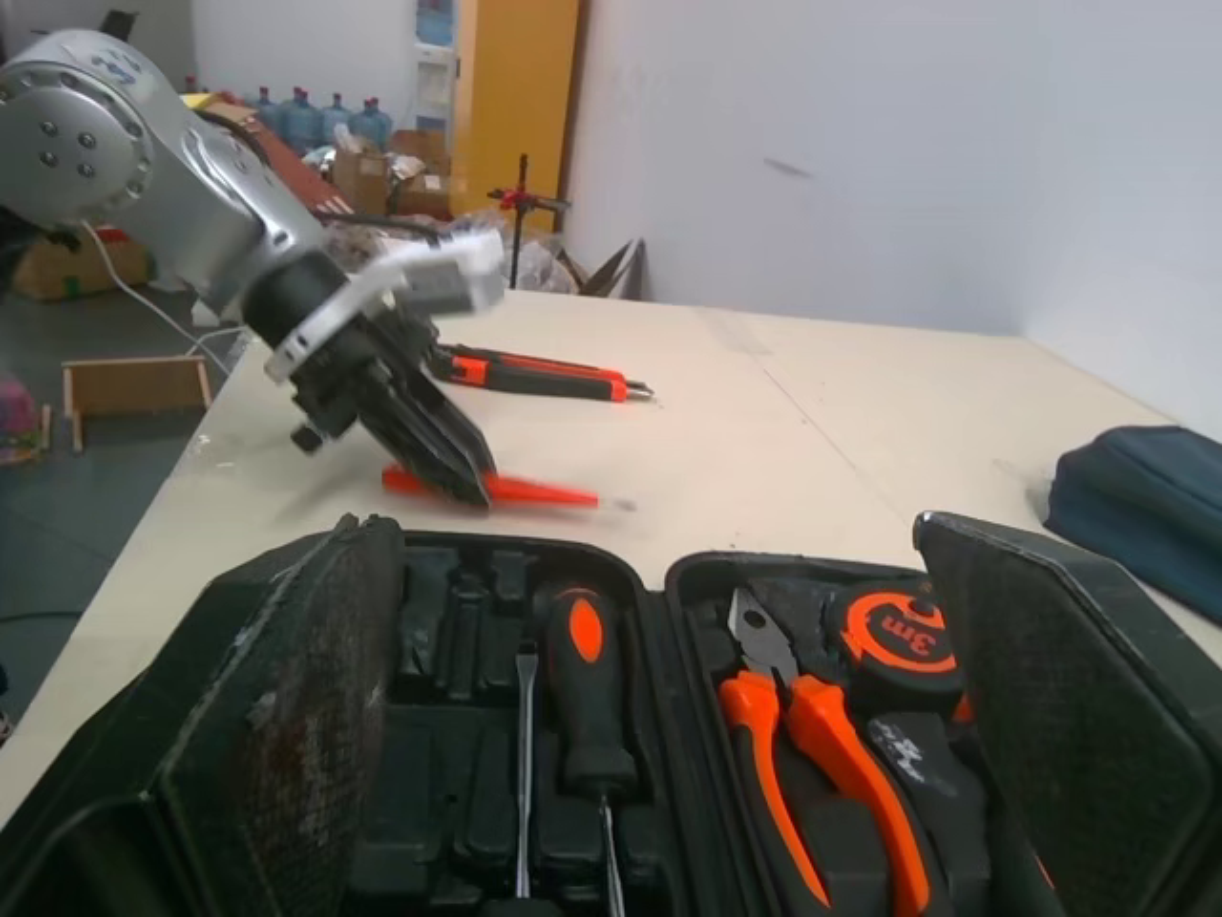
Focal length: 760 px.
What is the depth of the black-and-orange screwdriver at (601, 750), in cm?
24.5
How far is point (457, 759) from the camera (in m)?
0.228
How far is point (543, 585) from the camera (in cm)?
30.4
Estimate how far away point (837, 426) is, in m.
0.542
